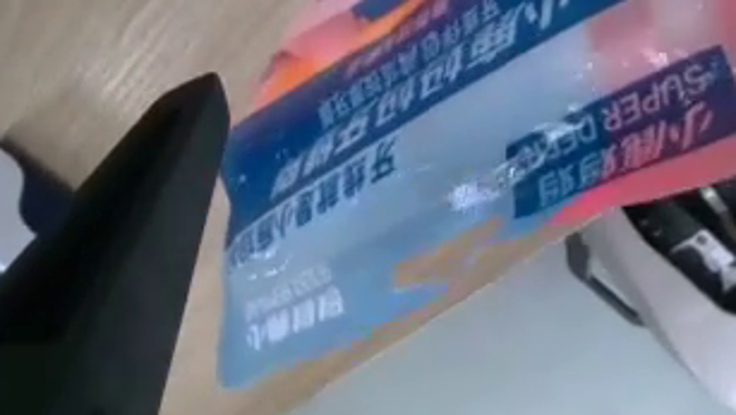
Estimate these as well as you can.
front-most of point x=459, y=133, point x=10, y=58	point x=459, y=133
point x=562, y=37 depth (from camera)	13 centimeters
3D dist point x=248, y=29 to point x=149, y=224	25 centimeters
point x=149, y=224 depth estimate	10 centimeters
nearer the camera, point x=617, y=51 or point x=248, y=29	point x=617, y=51
